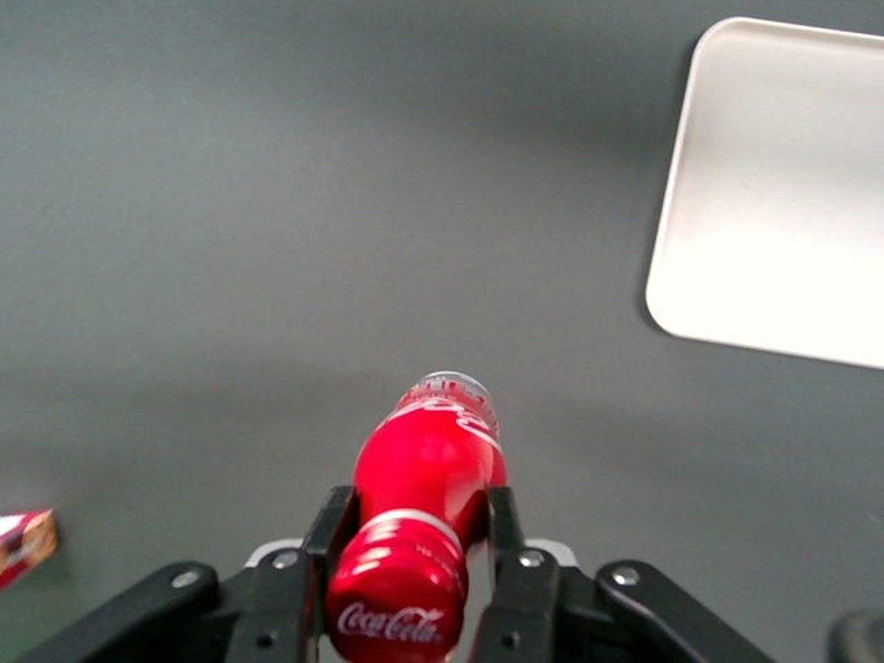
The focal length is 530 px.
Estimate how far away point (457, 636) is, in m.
0.109
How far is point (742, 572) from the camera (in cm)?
50.1
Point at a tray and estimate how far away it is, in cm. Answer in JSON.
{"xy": [781, 187], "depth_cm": 45.6}
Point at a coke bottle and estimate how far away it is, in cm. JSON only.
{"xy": [421, 477], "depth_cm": 13.7}
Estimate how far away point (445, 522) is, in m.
0.126
